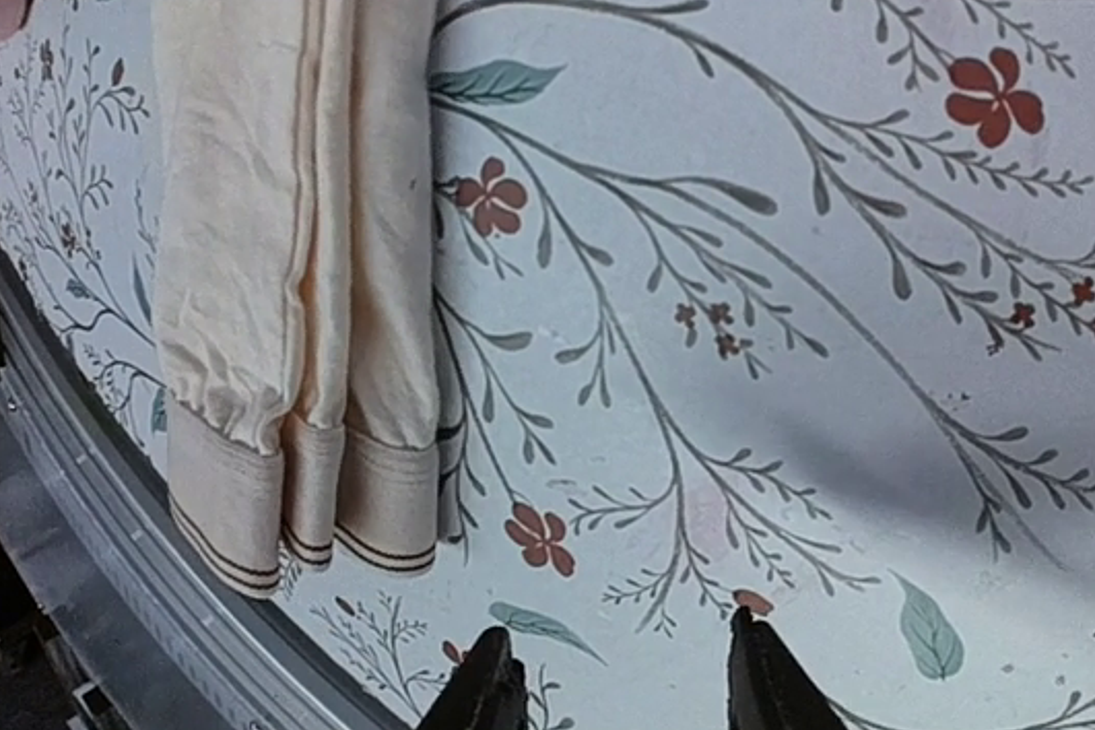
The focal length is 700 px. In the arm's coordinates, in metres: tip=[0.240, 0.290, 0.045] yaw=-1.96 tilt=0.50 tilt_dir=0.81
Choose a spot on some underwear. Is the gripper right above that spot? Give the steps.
Underwear: pixel (304, 176)
Spot straight below the gripper: (715, 525)
Offset right in the image ~ -0.070 m
Offset up in the image ~ 0.066 m
Image right, in the arm's axes = (cos(yaw), sin(yaw)) = (cos(-1.96), sin(-1.96)) = (-0.379, -0.925)
Image up, in the arm's axes = (-sin(yaw), cos(yaw)) = (0.925, -0.379)
Move = offset right * image right + offset up * image up = -0.070 * (-0.379, -0.925) + 0.066 * (0.925, -0.379) = (0.088, 0.040) m
Target = tip + move = (0.240, 0.290) + (0.088, 0.040) = (0.328, 0.330) m
Distance to move = sqrt(0.088**2 + 0.040**2) = 0.097 m
Lined up (within 0.02 m)? 0.097 >= 0.02, so no
